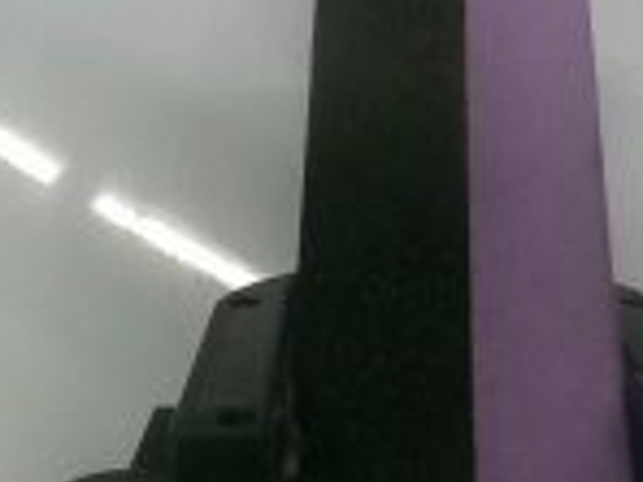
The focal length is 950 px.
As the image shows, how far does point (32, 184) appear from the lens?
0.14 metres

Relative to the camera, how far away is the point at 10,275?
13.5 centimetres

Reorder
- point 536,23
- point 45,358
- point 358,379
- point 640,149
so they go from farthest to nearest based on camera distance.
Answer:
point 640,149
point 45,358
point 536,23
point 358,379

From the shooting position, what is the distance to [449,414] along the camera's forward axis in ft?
0.27

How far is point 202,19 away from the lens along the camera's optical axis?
0.16 metres

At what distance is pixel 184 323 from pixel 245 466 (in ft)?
0.20

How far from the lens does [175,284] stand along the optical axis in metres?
0.14

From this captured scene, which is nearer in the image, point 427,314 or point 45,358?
point 427,314

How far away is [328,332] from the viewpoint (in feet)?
0.29

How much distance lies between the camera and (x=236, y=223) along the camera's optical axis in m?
0.14

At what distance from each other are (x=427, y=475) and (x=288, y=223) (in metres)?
0.07

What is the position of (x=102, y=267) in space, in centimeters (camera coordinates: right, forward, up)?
(-3.1, 13.6, -0.4)

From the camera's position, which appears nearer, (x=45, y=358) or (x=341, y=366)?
(x=341, y=366)

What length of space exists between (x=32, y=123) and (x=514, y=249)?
87 millimetres

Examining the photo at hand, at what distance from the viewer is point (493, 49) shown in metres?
0.10

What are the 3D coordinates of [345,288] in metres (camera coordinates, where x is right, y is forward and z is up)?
(0.002, 0.090, -0.005)

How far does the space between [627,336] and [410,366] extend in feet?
0.07

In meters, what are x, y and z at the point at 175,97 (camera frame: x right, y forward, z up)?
(-0.023, 0.151, 0.022)

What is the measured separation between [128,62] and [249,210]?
0.03 meters

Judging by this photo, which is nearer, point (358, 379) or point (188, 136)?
point (358, 379)

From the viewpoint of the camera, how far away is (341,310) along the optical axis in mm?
89

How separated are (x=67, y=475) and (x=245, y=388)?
54 mm

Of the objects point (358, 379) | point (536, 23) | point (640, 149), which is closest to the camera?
point (358, 379)
